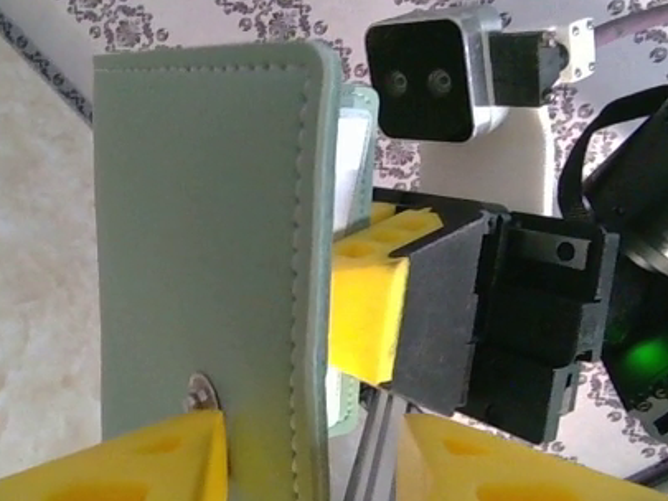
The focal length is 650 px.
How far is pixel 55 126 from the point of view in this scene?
24.62 inches

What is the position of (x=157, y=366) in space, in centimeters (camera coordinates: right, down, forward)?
(-3.0, 2.0, 11.1)

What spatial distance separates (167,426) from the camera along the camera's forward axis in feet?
0.280

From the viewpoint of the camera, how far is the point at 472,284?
0.191 metres

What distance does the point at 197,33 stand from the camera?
2.231 ft

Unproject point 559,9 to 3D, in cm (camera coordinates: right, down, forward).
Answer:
(21.0, -22.5, 59.5)

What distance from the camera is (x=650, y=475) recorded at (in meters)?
0.770

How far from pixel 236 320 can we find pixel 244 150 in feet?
0.080

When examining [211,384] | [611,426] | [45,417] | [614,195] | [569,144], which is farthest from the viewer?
[611,426]

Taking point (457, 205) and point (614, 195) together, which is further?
point (614, 195)

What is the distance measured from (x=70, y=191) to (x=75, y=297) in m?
0.119

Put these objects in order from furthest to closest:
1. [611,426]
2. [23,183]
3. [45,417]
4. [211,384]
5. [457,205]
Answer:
1. [611,426]
2. [23,183]
3. [45,417]
4. [457,205]
5. [211,384]

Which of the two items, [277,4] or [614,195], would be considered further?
[277,4]

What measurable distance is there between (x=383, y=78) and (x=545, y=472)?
0.170 m

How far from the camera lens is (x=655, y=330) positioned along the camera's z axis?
11.26 inches

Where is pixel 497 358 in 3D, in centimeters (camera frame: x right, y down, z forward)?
(5.0, 3.3, 20.6)

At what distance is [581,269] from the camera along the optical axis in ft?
0.655

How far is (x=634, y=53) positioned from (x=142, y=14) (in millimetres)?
500

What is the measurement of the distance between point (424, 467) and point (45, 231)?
1.721ft

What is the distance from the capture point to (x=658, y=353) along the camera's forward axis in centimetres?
28.4

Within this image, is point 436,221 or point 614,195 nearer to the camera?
point 436,221

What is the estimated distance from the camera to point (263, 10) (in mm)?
655

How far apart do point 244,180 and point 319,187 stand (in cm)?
1.3
